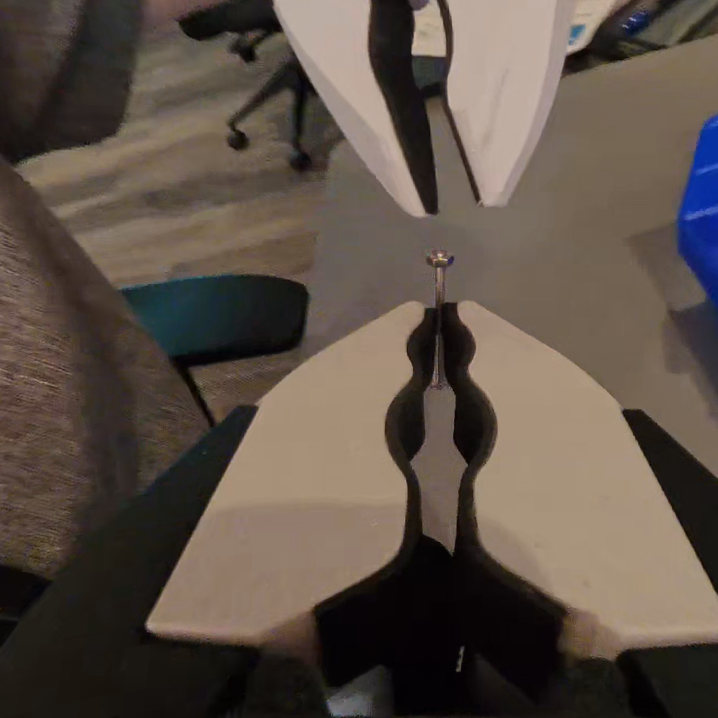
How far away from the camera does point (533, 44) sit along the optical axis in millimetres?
104

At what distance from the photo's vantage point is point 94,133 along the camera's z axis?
0.39 m

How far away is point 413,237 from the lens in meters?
0.46

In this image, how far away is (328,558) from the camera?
0.241 feet

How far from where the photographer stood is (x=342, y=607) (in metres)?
0.07

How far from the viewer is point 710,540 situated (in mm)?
69

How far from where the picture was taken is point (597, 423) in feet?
0.29

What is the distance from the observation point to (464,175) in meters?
0.48

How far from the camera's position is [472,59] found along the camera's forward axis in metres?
0.11
